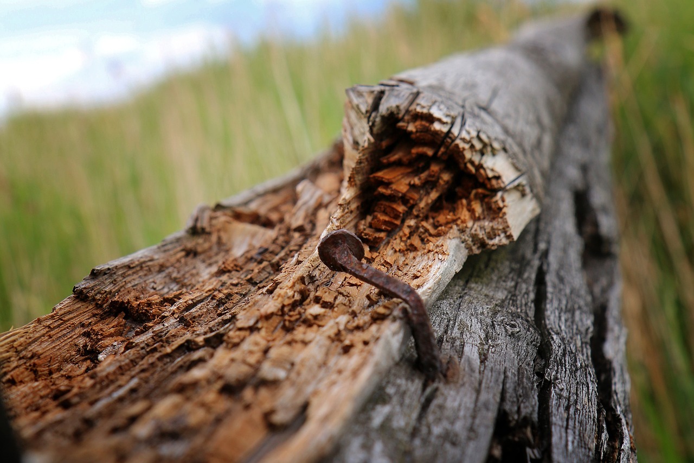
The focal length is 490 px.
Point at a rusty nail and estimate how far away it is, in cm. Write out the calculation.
Position in the image: (418, 318)
Opposite edges: (330, 232), (443, 374)
Size in the image = √((443 − 330)² + (374 − 232)²) = 181 px
Physical size ≈ 4.3 cm
Distance from the camera = focal length × physical size / size in the image = 490 × 4.3 / 181 = 11.6 cm
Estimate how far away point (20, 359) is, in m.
0.120
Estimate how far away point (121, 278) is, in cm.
14.1
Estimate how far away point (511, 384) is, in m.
0.119
